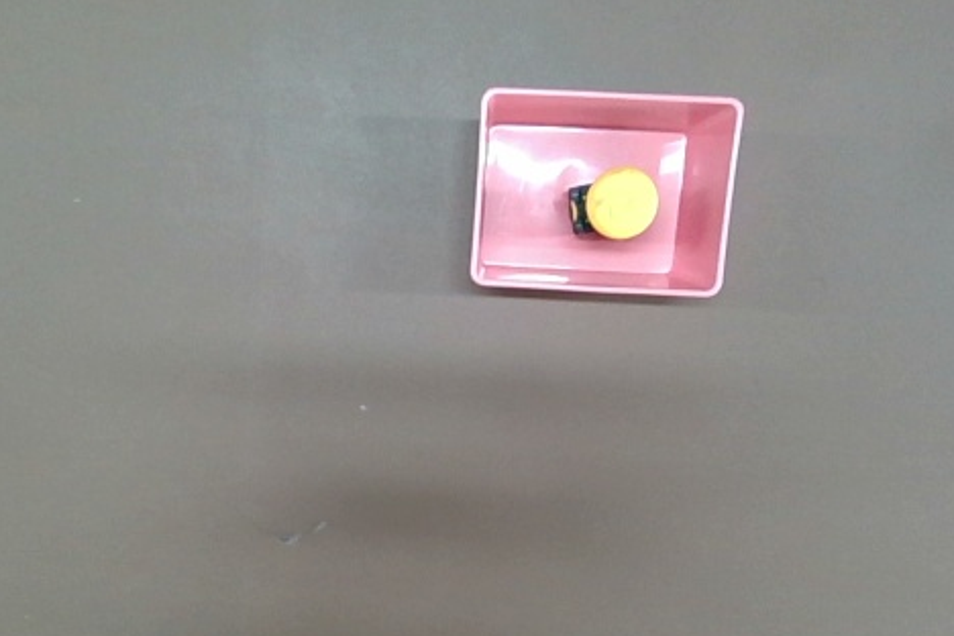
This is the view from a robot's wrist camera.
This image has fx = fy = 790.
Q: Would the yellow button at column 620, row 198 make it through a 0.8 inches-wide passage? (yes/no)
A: No
